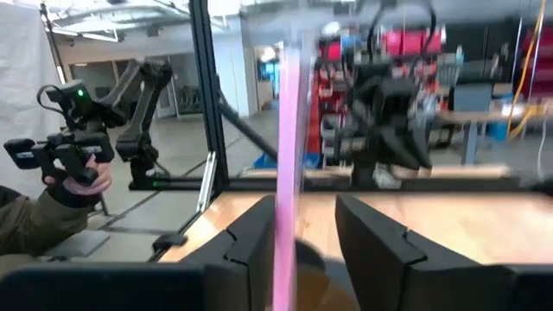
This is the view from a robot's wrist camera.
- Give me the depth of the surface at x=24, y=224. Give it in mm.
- Approx. 657 millimetres
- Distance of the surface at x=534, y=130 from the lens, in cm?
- Approx. 328.9 centimetres
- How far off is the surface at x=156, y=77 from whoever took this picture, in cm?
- Approx. 80.3 centimetres
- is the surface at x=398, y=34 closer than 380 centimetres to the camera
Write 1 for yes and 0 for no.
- 1
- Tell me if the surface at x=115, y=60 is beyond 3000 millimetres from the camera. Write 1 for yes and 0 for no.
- 1
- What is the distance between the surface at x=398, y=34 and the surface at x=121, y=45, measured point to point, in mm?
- Approx. 4452 millimetres
